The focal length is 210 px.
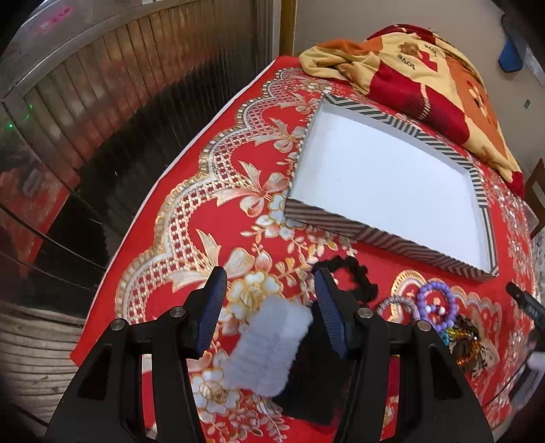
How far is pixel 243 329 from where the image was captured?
17.1 cm

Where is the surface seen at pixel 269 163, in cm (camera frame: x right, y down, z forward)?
(0.0, -7.5, 25.5)

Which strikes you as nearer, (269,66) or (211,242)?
(211,242)

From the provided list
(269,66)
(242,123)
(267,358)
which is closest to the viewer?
(267,358)

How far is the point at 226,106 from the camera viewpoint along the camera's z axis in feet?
1.056

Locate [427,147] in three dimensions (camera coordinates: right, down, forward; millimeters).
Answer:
(282, -135, 279)

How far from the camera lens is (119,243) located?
1.026 ft

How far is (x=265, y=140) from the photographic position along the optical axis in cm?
27.4

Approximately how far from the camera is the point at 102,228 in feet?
0.869

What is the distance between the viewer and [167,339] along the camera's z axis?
0.199 feet

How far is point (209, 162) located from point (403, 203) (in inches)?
10.11

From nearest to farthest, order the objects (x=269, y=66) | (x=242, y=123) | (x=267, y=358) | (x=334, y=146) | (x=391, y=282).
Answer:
1. (x=267, y=358)
2. (x=391, y=282)
3. (x=334, y=146)
4. (x=242, y=123)
5. (x=269, y=66)

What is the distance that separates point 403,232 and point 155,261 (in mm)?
284

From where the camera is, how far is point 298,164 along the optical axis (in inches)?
8.73

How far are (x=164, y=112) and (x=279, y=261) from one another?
13.22 inches

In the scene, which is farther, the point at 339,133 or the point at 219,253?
the point at 339,133

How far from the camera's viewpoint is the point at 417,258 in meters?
0.192

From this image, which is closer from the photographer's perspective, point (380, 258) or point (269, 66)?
point (380, 258)

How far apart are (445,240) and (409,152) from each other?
0.514 ft

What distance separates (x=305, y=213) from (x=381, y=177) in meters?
0.139

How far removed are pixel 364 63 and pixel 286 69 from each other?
18.4 cm

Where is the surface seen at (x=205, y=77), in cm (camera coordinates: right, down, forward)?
(-14.2, -32.3, 37.1)

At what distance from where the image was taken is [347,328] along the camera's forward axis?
0.071 metres
